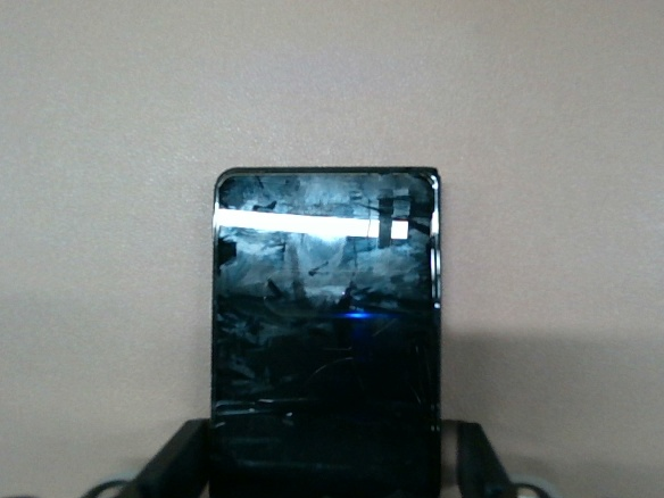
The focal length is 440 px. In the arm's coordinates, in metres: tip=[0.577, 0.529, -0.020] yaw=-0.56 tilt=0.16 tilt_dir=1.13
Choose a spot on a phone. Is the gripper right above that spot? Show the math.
Phone: pixel (326, 273)
Spot straight below the gripper: (337, 434)
Error right in the image ≈ 0.000 m
Error up in the image ≈ 0.059 m
Image right, in the arm's axes = (cos(yaw), sin(yaw)) = (cos(-0.56), sin(-0.56)) = (0.847, -0.531)
Image up, in the arm's axes = (-sin(yaw), cos(yaw)) = (0.531, 0.847)
Move = error right × image right + error up × image up = 0.000 × (0.847, -0.531) + 0.059 × (0.531, 0.847) = (0.031, 0.050) m
New position = tip + move = (0.577, 0.529) + (0.031, 0.050) = (0.608, 0.579) m
Distance to move = √(0.031² + 0.050²) = 0.059 m
Lined up (within 0.02 m)? 0.059 ≥ 0.02, so no
